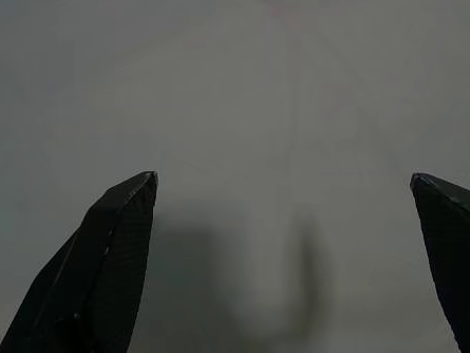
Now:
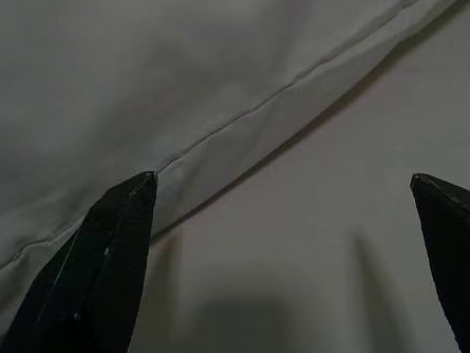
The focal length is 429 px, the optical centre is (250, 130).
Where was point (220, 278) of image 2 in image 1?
out of view
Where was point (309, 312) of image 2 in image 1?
out of view
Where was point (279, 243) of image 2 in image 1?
out of view
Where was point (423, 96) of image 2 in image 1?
out of view
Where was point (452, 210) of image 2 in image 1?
on the gripper
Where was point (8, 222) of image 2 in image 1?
out of view
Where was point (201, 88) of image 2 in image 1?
out of view
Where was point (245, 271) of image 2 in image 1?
out of view
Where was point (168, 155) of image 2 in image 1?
out of view
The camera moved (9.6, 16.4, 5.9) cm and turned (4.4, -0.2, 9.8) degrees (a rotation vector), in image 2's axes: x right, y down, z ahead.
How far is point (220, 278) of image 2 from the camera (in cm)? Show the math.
Match in image 1: out of view, so can't triangulate
Depth by eye ≈ 17.9 cm
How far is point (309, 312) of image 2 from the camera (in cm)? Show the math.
Match in image 1: out of view, so can't triangulate
Depth by eye ≈ 17.3 cm
